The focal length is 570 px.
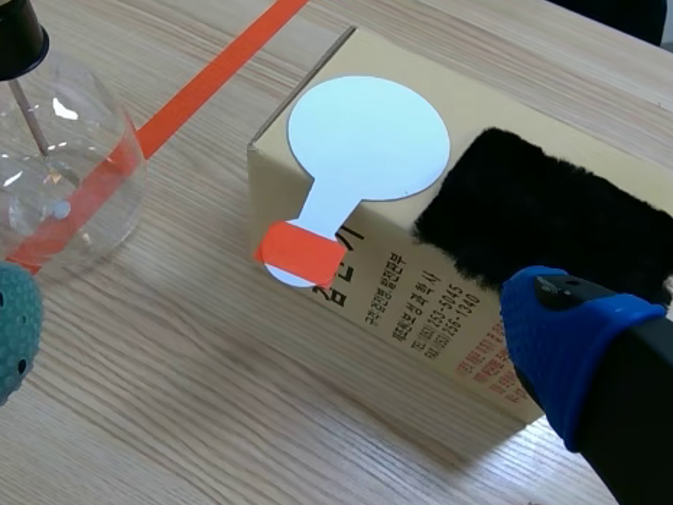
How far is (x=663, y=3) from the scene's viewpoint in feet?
1.908

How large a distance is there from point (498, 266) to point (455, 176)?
4.2cm

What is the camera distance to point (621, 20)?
0.576 meters

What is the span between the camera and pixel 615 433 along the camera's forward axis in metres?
0.084

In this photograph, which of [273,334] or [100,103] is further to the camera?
[273,334]

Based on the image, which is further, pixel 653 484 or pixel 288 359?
pixel 288 359

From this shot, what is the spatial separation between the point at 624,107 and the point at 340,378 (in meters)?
0.309

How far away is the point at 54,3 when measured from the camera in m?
0.422

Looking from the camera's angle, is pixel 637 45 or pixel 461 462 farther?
pixel 637 45

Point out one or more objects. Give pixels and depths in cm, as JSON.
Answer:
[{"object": "electroscope", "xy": [23, 133], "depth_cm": 24.5}, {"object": "cardboard box", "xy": [431, 322], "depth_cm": 26.7}, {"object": "orange-red handle", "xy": [301, 253], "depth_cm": 20.8}]

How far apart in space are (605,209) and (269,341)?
0.589 feet

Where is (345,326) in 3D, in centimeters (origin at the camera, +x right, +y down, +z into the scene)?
(0.5, 4.2, 31.8)

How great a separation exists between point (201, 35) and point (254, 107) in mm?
81

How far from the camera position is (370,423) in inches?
11.56

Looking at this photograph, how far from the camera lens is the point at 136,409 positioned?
0.929 feet

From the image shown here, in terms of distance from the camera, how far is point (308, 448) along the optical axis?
0.932 feet

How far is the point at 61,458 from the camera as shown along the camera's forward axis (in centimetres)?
26.7

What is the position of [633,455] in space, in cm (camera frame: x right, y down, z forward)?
(4.2, 2.9, 8.0)
